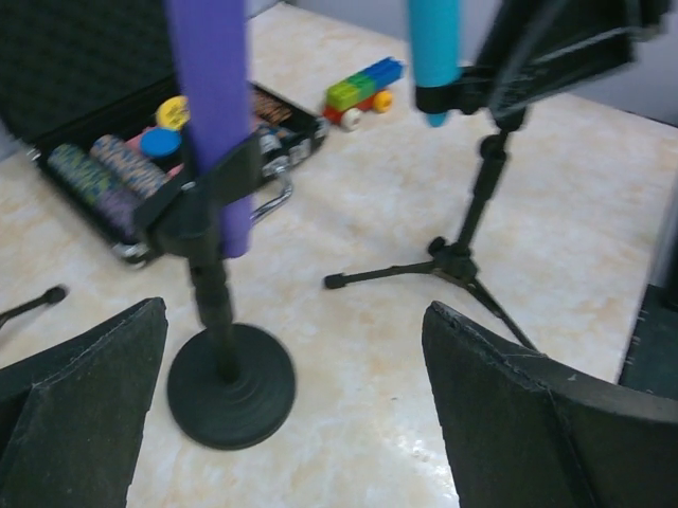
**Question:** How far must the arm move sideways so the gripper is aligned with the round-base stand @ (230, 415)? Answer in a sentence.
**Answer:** Measured left/right from the fingertips, the round-base stand sits 47 millimeters to the left.

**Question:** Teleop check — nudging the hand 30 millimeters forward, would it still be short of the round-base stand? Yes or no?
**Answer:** Yes

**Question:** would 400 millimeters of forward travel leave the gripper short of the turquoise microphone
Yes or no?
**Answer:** No

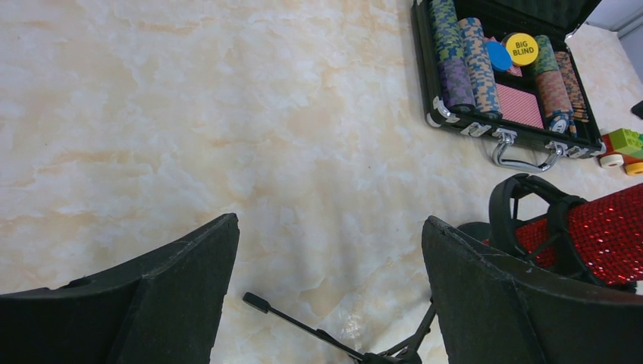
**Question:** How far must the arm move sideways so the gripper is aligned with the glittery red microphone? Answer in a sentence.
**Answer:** Measured left/right from the fingertips, the glittery red microphone sits 124 millimeters to the right.

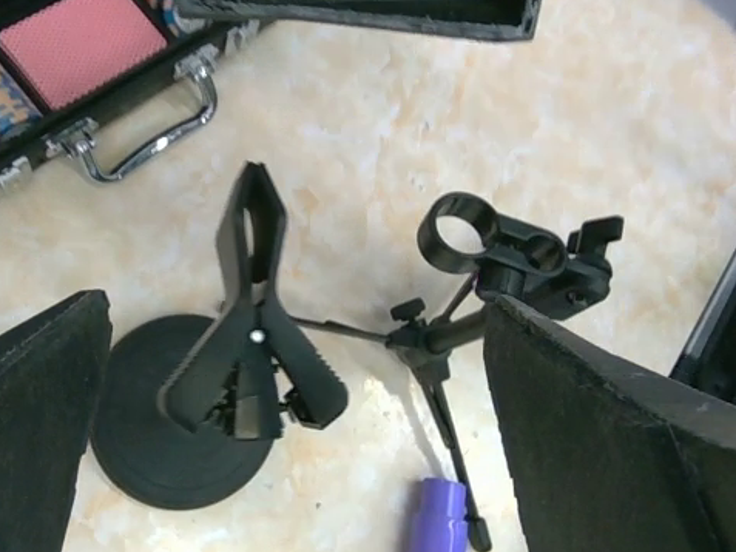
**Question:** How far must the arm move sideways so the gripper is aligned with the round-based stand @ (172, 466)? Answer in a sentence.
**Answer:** Measured left/right from the fingertips, the round-based stand sits 66 millimeters to the left.

